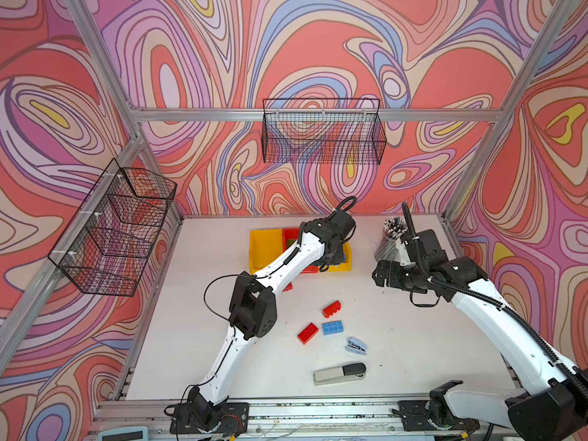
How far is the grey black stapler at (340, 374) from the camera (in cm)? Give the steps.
Edges: (312, 379), (367, 370)
Real span ≈ 15.7 cm
Span in the image = sqrt((367 - 312)^2 + (379 - 370)^2) = 56 px
Focal length ≈ 280 px
Depth = focal length * real span / span in the image = 280 * 15.7 / 56 = 78.5 cm
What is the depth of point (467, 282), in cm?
50.7
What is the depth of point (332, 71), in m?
0.88
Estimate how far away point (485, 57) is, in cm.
83.2
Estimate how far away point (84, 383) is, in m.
0.73
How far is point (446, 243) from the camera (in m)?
1.17
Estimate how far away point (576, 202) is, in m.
0.69
